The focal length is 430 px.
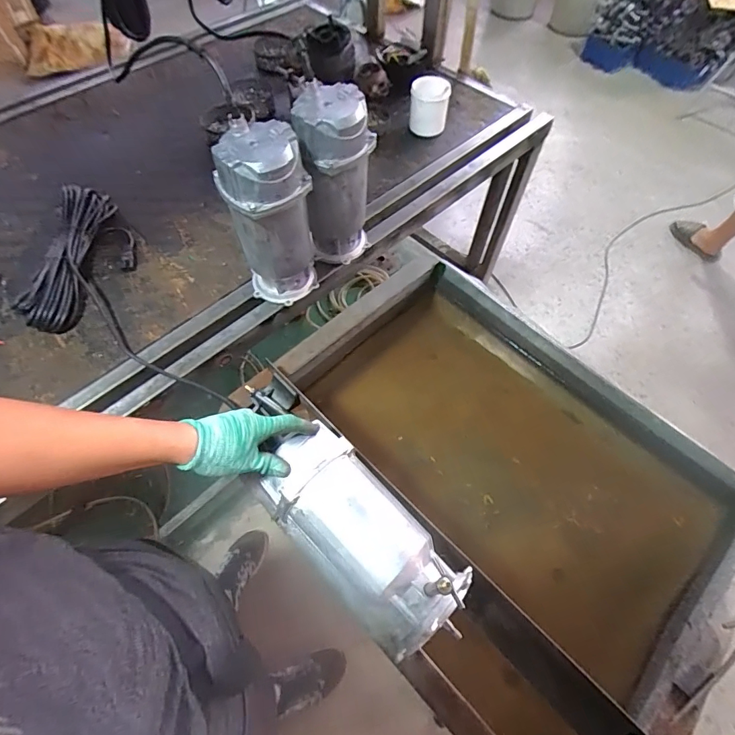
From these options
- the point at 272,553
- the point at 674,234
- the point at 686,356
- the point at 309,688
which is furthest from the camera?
the point at 674,234

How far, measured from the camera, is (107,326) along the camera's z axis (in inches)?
32.33

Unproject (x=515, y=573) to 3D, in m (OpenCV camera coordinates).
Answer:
(0.270, 0.375, 0.775)

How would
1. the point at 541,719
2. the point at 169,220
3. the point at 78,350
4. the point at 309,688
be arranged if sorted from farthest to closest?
the point at 309,688, the point at 169,220, the point at 78,350, the point at 541,719

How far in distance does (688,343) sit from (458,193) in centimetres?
142.1

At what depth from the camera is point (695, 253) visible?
2094 millimetres

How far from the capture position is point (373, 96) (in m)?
1.262

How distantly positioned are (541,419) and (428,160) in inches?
27.34

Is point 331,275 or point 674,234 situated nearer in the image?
point 331,275

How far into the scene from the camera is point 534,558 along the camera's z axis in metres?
0.787

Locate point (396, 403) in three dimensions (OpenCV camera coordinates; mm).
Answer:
(62, 78, 916)

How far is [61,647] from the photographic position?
0.942 feet

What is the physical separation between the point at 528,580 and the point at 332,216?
2.456 ft

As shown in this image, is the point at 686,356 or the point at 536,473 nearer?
the point at 536,473

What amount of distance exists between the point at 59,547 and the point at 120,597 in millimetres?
73

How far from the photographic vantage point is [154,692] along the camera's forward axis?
32.3 cm

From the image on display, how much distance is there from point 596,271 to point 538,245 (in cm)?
29.4

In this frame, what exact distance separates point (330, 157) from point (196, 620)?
2.165 feet

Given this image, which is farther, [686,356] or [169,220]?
[686,356]

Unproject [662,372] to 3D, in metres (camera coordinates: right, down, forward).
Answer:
(1.209, 0.019, 1.747)

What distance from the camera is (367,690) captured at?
1214mm

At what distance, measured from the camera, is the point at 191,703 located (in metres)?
0.360

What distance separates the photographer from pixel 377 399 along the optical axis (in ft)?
3.004
